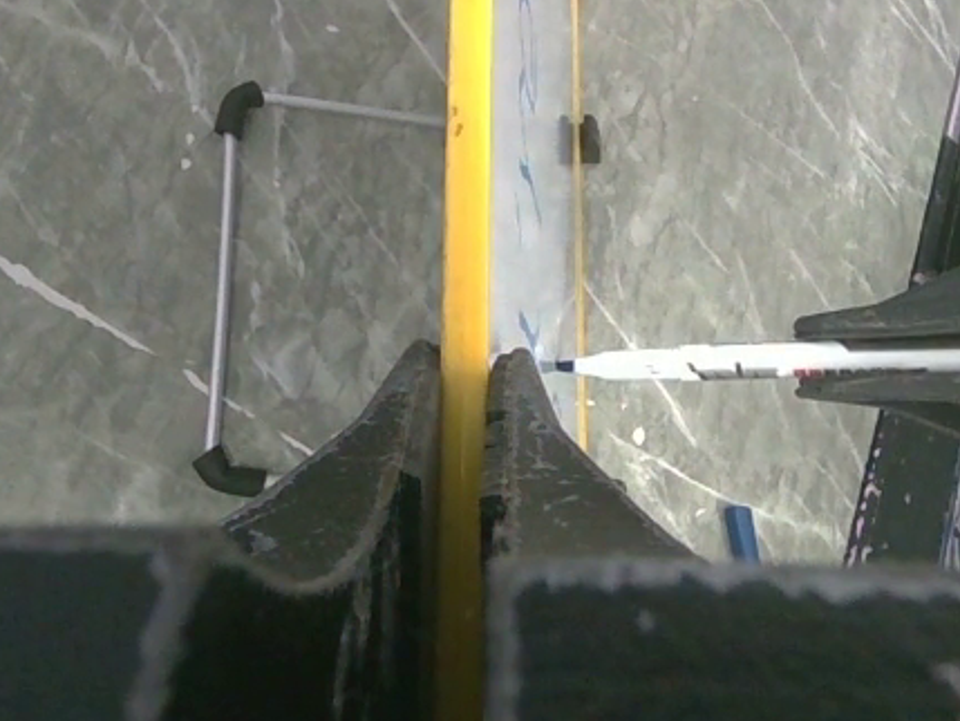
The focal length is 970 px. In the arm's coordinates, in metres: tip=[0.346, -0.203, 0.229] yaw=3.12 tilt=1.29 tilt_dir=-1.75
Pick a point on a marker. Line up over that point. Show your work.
Marker: at (703, 359)
Spot straight below the gripper: (186, 502)
Offset right in the image ≈ 0.103 m
Offset up in the image ≈ 0.031 m
Image right, in the arm's axes = (cos(yaw), sin(yaw)) = (cos(3.12), sin(3.12)) = (-1.000, 0.022)
Image up, in the arm's axes = (-sin(yaw), cos(yaw)) = (-0.022, -1.000)
Move = offset right × image right + offset up × image up = 0.103 × (-1.000, 0.022) + 0.031 × (-0.022, -1.000) = (-0.104, -0.029) m
Goal = tip + move = (0.346, -0.203) + (-0.104, -0.029) = (0.242, -0.232) m
Length of the move = √((-0.104)² + (-0.029)²) = 0.108 m
Lined up already (within 0.02 m)? 0.108 ≥ 0.02, so no
